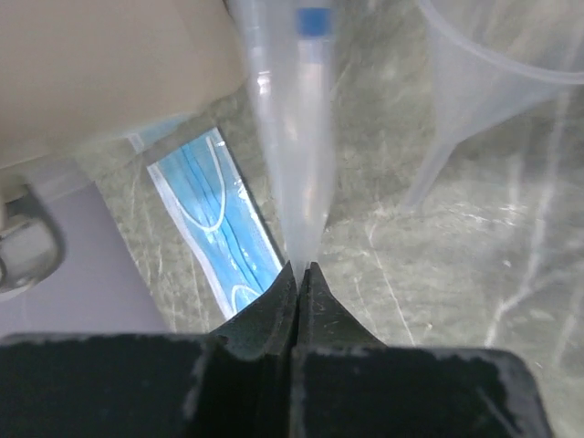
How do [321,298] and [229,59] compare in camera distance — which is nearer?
[321,298]

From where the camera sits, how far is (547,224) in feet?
0.51

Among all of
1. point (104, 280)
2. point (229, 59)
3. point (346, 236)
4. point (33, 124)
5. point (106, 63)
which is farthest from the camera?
point (104, 280)

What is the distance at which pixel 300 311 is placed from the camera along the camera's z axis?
3.71 inches

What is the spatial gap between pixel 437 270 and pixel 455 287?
1.3cm

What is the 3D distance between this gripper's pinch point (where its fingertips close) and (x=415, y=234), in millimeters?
75

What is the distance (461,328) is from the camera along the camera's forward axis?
0.20 metres

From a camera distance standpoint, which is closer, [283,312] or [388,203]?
[283,312]

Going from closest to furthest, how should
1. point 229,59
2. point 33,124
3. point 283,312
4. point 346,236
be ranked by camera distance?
point 283,312
point 33,124
point 229,59
point 346,236

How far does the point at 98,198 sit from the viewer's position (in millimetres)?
407

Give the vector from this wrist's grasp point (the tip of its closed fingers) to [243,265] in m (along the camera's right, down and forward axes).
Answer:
(-0.041, 0.015, 0.143)

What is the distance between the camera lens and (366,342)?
75mm

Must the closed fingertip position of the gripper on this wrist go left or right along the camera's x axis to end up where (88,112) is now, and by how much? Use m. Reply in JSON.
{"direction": "left", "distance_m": 0.073}

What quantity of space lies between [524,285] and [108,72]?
0.625 feet

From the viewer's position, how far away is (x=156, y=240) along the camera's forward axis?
1.181 feet

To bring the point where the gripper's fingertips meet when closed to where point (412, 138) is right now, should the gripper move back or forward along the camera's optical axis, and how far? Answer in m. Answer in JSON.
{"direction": "forward", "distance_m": 0.026}

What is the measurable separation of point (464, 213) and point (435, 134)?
39 mm

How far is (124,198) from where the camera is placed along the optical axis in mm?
361

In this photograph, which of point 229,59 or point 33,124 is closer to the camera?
point 33,124

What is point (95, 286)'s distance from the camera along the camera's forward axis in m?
0.40

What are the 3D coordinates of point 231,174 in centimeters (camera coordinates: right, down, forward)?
(-3.8, -2.8, 25.8)

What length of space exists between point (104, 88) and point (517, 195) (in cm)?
16.4

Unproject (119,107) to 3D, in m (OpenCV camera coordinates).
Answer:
(-0.062, -0.041, 0.148)

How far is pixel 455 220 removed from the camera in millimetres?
179

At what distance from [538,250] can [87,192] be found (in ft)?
1.29

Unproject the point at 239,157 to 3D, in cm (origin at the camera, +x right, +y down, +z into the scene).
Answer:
(-3.2, -3.8, 24.9)

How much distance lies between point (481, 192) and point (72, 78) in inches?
6.30
